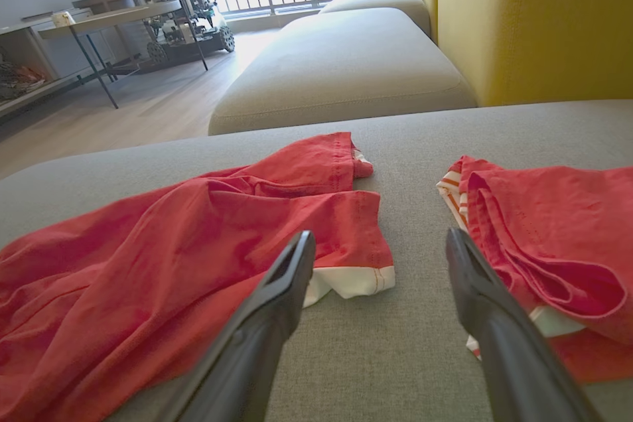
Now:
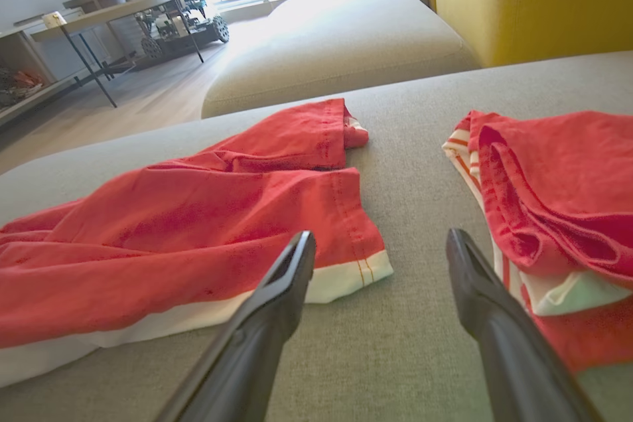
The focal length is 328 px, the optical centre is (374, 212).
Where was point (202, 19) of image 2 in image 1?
[208, 27]
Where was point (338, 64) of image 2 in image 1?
[343, 90]
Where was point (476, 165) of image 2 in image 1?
[465, 205]
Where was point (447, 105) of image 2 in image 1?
[443, 143]
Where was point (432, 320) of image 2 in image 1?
[420, 340]
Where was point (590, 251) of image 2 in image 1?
[550, 290]
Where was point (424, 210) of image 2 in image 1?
[418, 241]
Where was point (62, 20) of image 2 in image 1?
[71, 20]
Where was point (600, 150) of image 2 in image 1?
[569, 202]
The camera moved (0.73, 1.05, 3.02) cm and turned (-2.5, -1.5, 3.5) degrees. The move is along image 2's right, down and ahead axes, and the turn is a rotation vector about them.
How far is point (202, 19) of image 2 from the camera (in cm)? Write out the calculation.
In image 1: (208, 27)
Lens distortion: small
Corrected for the turn = (208, 27) rotated by (2.5, 1.5, -3.5) degrees = (203, 21)
Shift in y = 21 - 19 = 2 px, too small to triangulate
Depth ≈ 266.6 cm
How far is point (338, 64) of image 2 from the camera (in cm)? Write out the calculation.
In image 1: (343, 90)
Lens distortion: small
Corrected for the turn = (343, 90) rotated by (2.5, 1.5, -3.5) degrees = (343, 76)
Shift in y = 76 - 64 = 12 px
Pixels from centre = 76 - 212 = -136 px
Depth = (focal length * move down - pixels from centre * move ahead) / shift = (328 * 1.05 - (-136) * 3.02) / 12 = (344.4 - (-410.72)) / 12 = 755.12 / 12 = 62.9 cm
